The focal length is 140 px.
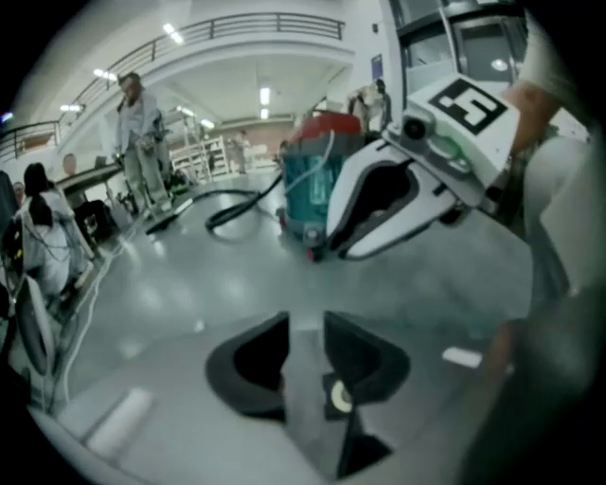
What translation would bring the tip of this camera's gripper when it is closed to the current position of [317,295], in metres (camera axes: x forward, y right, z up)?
(0.246, 0.025, -0.083)

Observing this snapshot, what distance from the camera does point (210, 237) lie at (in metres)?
0.613

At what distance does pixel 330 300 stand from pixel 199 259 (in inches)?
19.93

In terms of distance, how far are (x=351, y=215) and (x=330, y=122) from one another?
14.30 inches

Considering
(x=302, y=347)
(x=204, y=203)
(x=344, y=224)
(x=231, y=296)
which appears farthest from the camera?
(x=204, y=203)

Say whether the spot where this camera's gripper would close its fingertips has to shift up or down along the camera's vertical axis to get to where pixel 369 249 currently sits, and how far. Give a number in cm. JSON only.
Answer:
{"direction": "up", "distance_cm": 4.7}

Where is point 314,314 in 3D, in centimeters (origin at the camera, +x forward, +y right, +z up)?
(31.0, 2.3, -16.9)

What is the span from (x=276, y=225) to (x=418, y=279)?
1.988 feet

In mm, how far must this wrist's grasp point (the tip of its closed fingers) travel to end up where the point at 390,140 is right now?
181

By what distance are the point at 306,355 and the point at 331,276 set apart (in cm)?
22.6

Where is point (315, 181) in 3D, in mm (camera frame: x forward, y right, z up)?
(396, 32, 179)

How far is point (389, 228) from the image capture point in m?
0.113

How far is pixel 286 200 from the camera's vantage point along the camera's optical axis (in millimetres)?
495

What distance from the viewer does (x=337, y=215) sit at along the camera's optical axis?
128mm

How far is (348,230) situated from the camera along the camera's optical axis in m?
0.129

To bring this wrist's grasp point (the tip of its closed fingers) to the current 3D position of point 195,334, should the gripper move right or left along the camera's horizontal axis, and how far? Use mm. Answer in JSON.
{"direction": "left", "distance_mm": 265}

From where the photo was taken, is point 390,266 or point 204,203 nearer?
point 390,266

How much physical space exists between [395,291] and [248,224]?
680 mm

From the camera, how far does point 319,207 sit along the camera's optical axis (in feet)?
1.426

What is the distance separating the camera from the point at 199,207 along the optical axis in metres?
1.031

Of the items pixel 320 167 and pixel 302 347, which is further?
pixel 320 167

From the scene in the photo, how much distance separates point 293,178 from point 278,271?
0.969 feet

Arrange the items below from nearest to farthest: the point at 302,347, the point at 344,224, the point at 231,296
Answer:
1. the point at 344,224
2. the point at 302,347
3. the point at 231,296

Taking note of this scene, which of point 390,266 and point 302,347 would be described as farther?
point 390,266

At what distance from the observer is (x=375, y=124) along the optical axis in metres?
1.505

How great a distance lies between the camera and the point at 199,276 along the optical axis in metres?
0.410

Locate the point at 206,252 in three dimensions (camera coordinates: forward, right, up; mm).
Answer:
(516, -402, -40)
